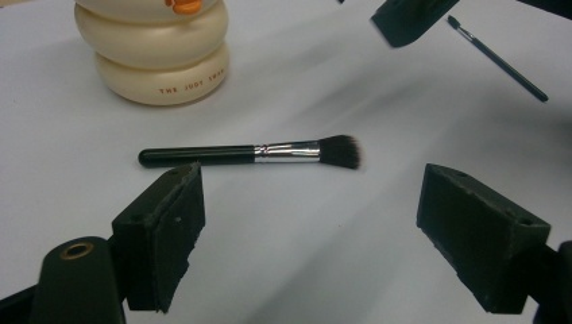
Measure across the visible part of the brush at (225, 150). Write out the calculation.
Real size ~ 14.8 cm
Edges: (145, 149), (359, 152)
Apparent size = sqrt((359 - 145)**2 + (152 - 149)**2) = 214 px
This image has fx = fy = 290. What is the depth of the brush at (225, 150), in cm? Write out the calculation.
Depth = focal length * real size / apparent size = 290 * 14.8 / 214 = 20.1 cm
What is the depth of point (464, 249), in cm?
7.4
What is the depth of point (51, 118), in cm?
21.0
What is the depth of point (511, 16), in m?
0.423
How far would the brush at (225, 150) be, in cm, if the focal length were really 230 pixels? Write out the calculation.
Depth = focal length * real size / apparent size = 230 * 14.8 / 214 = 15.9 cm
